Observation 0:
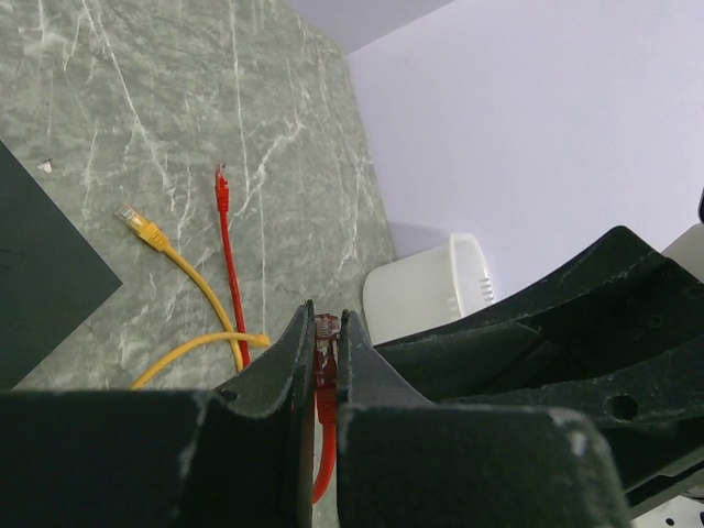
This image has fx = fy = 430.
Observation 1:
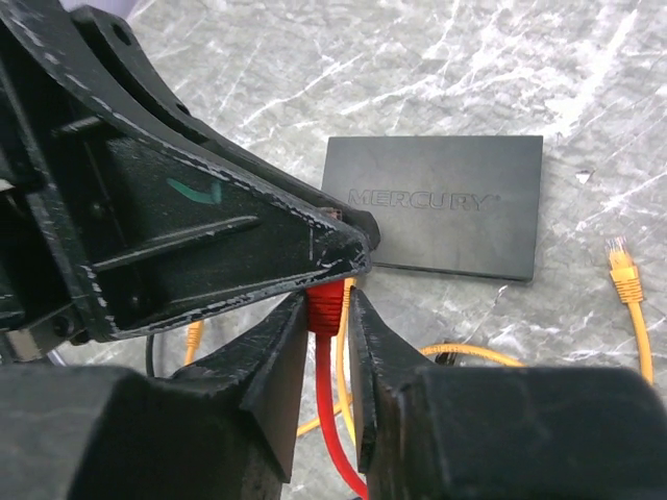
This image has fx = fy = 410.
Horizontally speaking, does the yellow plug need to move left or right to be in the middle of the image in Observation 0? Right.
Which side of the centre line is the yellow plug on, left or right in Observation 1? Right.
